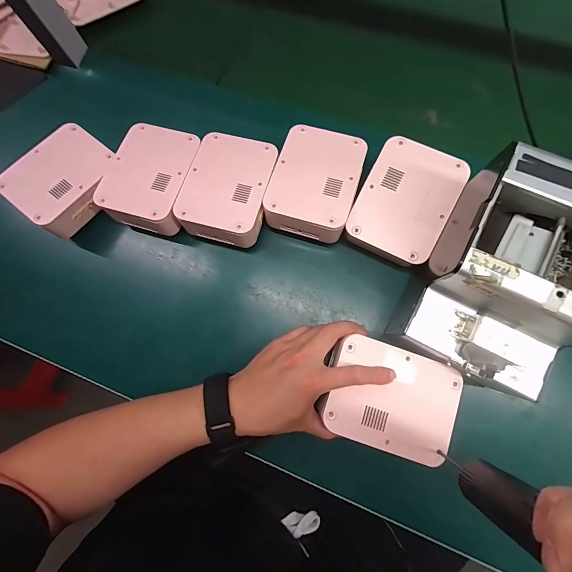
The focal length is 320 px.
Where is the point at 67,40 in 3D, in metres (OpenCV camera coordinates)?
(-0.328, -0.371, 0.452)

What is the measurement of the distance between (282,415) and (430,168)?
304 millimetres

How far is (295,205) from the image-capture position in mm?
356

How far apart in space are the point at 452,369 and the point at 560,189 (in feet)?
0.614

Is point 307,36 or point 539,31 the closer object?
point 307,36

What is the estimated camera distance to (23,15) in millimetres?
391

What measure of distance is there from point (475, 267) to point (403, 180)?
0.492ft

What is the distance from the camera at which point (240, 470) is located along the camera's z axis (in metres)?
0.439

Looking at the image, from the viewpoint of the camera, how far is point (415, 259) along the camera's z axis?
1.159 ft

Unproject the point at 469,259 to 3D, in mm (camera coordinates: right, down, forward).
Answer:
(142, -21, 250)

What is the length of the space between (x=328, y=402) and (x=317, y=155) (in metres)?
0.275

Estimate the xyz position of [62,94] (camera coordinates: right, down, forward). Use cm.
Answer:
(-36.5, -31.4, 49.6)

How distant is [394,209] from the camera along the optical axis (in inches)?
14.07

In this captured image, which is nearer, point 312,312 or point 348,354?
point 348,354

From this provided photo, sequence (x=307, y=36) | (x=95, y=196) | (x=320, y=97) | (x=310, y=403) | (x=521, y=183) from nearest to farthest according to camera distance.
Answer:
(x=521, y=183) → (x=310, y=403) → (x=95, y=196) → (x=307, y=36) → (x=320, y=97)

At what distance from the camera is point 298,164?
0.372m

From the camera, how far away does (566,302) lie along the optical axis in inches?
9.42

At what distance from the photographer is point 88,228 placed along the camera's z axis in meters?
0.428

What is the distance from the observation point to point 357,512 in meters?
0.432

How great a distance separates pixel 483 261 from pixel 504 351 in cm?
8.6

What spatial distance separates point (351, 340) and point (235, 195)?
8.21 inches

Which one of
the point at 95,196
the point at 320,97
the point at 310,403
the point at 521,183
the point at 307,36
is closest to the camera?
the point at 521,183

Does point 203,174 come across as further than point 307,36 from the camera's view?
No
